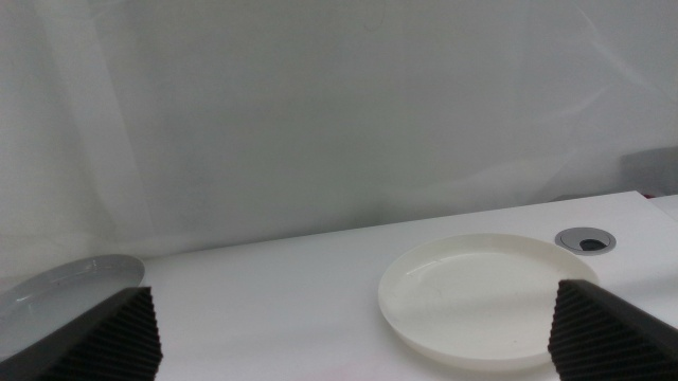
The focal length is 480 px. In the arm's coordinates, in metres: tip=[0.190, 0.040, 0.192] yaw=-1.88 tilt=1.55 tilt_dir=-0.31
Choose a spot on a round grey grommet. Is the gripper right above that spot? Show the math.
Round grey grommet: pixel (587, 241)
Going straight down, the gripper lands: below the image
Offset right in the image ≈ 0.229 m
Offset up in the image ≈ 0.341 m
Image right, in the arm's axes = (cos(yaw), sin(yaw)) = (cos(-1.88), sin(-1.88)) = (-0.304, -0.953)
Image up, in the arm's axes = (-sin(yaw), cos(yaw)) = (0.953, -0.304)
Move = offset right · image right + offset up · image up = 0.229 · (-0.304, -0.953) + 0.341 · (0.953, -0.304) = (0.255, -0.322) m
Target = tip + move = (0.190, 0.040) + (0.255, -0.322) = (0.445, -0.282) m
Distance to move = √(0.255² + (-0.322)²) = 0.411 m
Lined up (within 0.02 m)? 0.411 ≥ 0.02, so no
